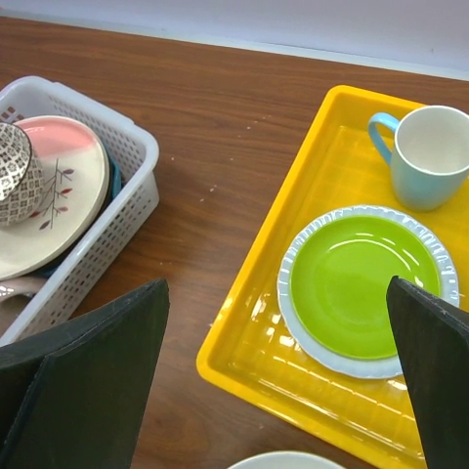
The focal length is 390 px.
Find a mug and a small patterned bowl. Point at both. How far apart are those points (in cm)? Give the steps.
Mug: pixel (434, 155), depth ≈ 41.6 cm
Small patterned bowl: pixel (2, 181), depth ≈ 36.8 cm
Difference in the image plane ≈ 43.8 cm
Depth difference = 41.6 - 36.8 = 4.8 cm
Straight-line distance = √(difference in the image plane² + depth difference²) = √(43.8² + 4.8²) = 44.1 cm
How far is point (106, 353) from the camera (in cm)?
9.7
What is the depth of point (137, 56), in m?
0.63
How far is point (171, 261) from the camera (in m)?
0.48
